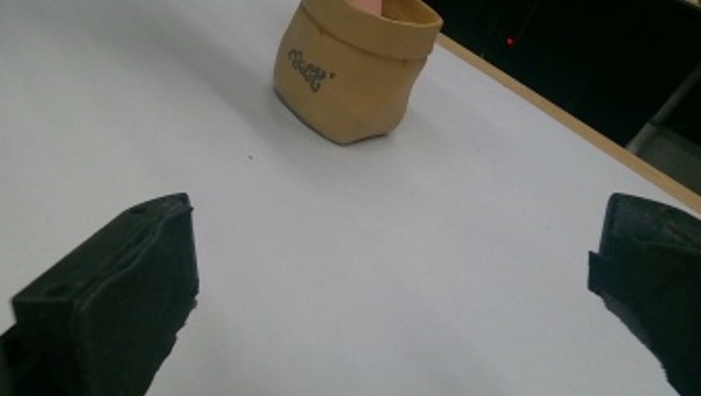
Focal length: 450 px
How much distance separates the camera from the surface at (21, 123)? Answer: 0.198 metres
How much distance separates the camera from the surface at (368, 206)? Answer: 0.226 metres
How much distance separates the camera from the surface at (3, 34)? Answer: 0.245 metres
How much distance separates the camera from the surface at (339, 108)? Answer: 0.244 metres
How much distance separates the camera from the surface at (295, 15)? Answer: 0.250 metres
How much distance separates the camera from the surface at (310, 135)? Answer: 0.258 metres
